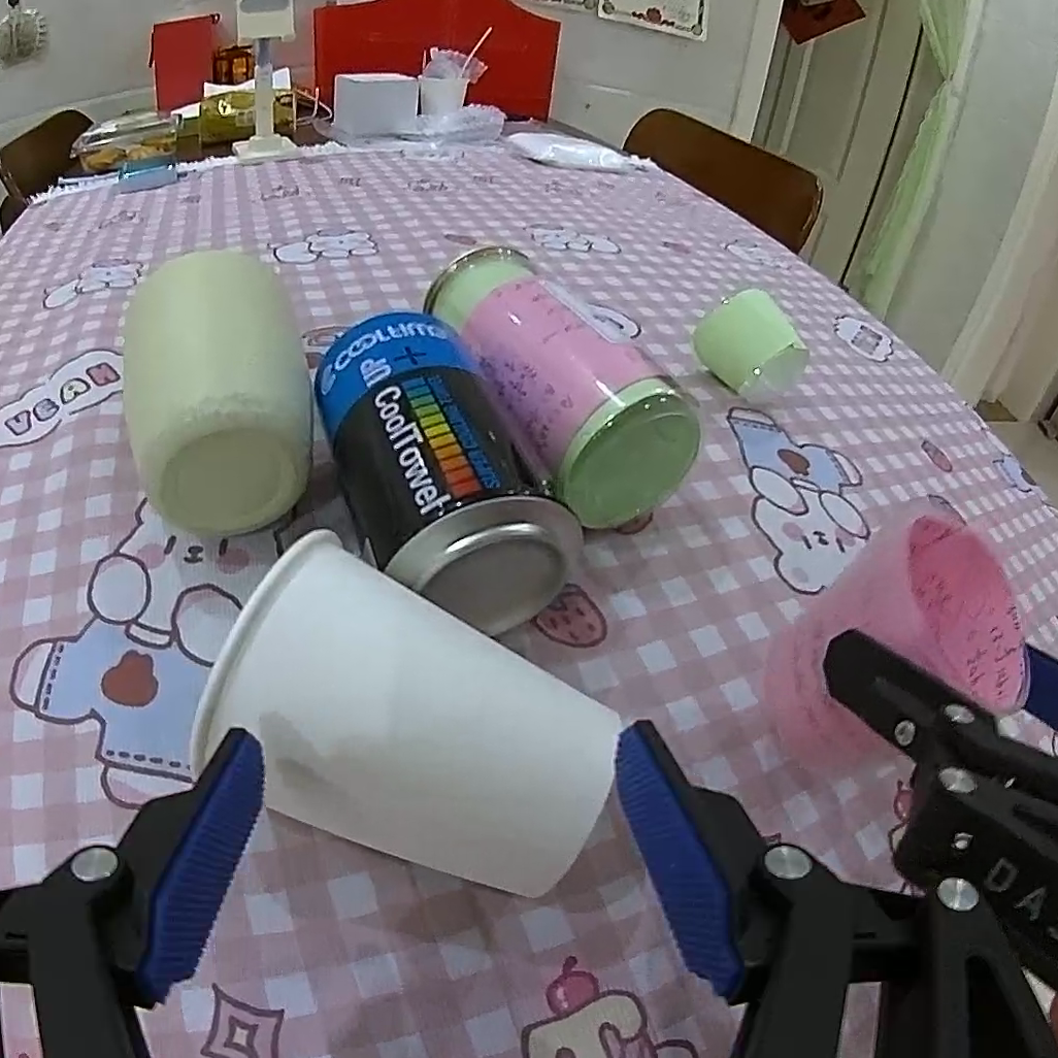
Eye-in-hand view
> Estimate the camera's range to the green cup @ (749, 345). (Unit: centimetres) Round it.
It's roughly 30cm from the lens.
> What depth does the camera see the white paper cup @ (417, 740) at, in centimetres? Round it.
Roughly 13cm from the viewpoint.
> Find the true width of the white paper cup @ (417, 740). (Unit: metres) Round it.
I'd estimate 0.06m.
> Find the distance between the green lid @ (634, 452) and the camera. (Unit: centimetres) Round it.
Roughly 22cm from the viewpoint.
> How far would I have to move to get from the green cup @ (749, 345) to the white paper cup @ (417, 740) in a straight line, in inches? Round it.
Just about 11in.
